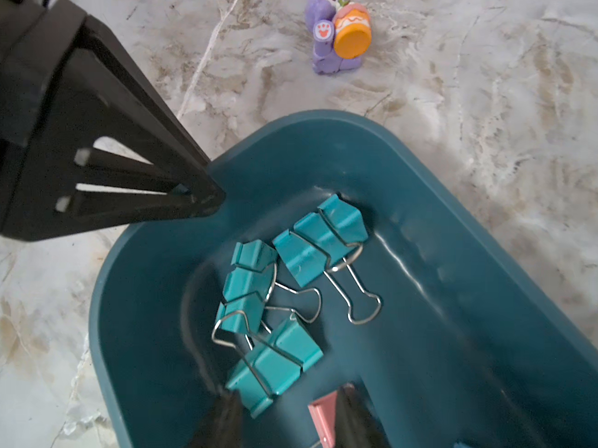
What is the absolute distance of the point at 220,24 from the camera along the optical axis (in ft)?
0.90

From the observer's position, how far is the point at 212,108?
9.66 inches

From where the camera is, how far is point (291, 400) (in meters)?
0.17

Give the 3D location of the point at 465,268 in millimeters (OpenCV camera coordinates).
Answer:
(77, 19, 147)

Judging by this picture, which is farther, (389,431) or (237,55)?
(237,55)

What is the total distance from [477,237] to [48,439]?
0.27 meters

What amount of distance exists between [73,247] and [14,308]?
2.23 inches

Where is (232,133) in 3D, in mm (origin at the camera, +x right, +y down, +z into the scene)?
(-51, -64, 235)

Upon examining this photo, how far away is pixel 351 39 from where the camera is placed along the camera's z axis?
0.684ft

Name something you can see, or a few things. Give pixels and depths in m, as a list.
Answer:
- pink binder clip (323,412): 0.157 m
- purple bunny toy (334,30): 0.210 m

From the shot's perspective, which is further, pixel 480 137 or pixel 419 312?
pixel 480 137

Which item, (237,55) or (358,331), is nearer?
(358,331)

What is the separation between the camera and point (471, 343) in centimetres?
16.9

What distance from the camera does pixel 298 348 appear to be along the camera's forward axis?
17.0 centimetres

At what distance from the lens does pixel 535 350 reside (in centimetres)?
13.4

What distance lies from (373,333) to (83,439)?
0.19m

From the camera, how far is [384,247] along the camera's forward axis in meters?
0.19
